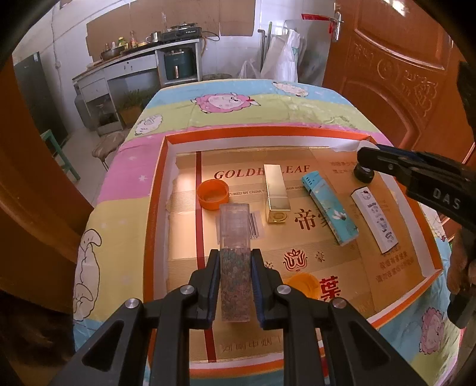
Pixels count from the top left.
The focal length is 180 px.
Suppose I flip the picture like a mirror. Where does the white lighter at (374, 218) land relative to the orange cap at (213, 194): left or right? left
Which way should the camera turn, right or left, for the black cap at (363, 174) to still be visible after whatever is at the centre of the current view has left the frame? right
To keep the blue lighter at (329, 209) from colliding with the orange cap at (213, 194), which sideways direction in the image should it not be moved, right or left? left
